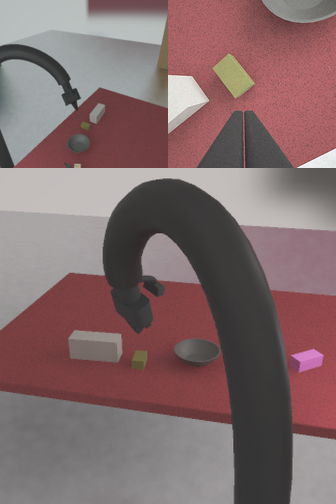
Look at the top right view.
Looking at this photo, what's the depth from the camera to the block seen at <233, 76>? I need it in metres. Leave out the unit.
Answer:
0.207
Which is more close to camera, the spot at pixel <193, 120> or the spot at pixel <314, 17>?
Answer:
spot at pixel <314, 17>
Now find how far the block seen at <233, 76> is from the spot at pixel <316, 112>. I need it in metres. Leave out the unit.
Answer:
0.124
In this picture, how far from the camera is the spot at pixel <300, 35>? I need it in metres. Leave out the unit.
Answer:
0.216
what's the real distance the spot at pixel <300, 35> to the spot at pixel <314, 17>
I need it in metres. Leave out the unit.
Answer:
0.029
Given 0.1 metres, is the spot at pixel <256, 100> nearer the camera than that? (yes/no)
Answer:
No
